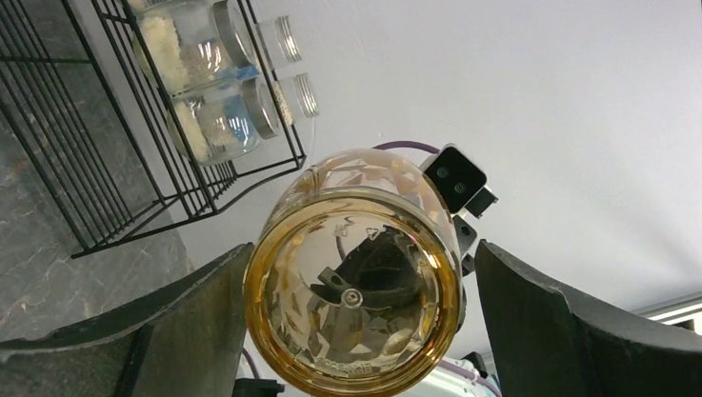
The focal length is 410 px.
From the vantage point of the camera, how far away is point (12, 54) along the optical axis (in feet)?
1.47

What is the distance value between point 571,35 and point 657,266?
47.8 centimetres

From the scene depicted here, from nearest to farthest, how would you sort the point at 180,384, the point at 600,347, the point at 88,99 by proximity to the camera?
the point at 600,347 → the point at 180,384 → the point at 88,99

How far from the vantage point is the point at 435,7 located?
648 mm

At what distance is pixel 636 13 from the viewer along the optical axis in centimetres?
64.6

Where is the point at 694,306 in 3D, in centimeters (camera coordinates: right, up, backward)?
(68.0, -21.3, -76.9)

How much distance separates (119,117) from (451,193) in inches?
20.31

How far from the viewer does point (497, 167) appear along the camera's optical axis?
2.341 feet

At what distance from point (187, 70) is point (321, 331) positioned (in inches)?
15.19

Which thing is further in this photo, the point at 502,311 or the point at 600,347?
the point at 502,311

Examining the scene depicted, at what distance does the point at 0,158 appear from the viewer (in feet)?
1.34

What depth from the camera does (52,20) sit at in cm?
53.0

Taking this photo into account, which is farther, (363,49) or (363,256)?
(363,49)

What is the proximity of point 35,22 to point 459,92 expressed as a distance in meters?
0.58

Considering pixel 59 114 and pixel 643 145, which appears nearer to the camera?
pixel 59 114

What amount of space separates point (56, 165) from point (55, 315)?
0.543ft

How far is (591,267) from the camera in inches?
30.09

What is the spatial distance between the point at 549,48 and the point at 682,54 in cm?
23.4

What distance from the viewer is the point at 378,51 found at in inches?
26.25

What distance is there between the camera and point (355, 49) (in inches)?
26.21

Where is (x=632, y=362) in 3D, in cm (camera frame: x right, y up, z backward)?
(4.0, -2.3, -5.6)

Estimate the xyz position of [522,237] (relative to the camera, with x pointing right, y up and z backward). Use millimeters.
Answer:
(320, -73, -748)

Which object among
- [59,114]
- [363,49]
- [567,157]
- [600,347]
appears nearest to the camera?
[600,347]
